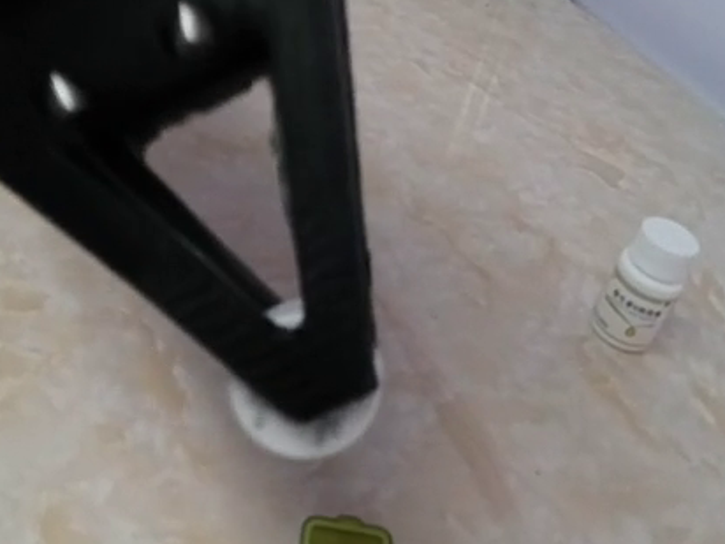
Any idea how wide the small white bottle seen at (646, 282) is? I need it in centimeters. It measures about 3.0 centimeters.
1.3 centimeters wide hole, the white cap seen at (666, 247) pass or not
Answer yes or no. No.
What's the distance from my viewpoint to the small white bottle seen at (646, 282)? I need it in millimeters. 391 millimeters, roughly.
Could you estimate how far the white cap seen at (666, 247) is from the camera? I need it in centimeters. About 38.1 centimeters.
